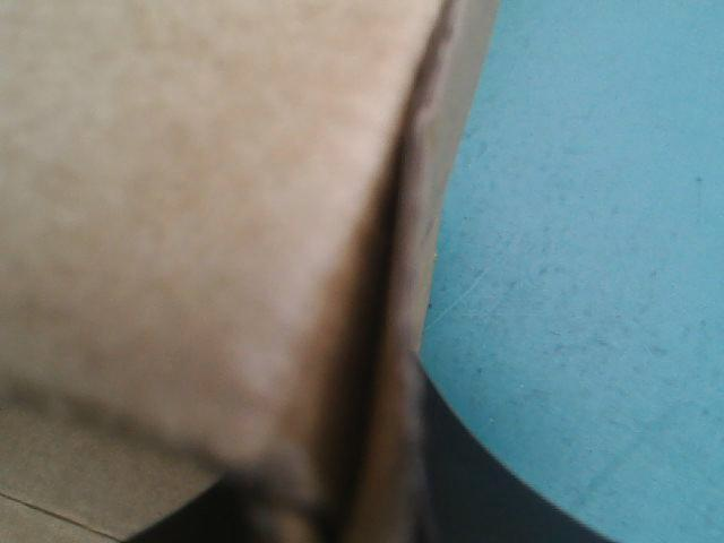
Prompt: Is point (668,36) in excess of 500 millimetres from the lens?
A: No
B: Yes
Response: A: No

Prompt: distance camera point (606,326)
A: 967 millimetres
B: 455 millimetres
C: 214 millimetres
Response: C: 214 millimetres

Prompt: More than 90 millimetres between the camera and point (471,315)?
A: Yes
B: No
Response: A: Yes

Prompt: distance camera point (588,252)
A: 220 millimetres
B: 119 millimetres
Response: A: 220 millimetres

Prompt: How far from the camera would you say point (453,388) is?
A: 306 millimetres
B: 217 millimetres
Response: B: 217 millimetres

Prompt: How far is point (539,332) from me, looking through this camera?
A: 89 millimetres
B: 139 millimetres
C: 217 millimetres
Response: C: 217 millimetres

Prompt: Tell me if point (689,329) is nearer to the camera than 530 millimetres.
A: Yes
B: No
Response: A: Yes

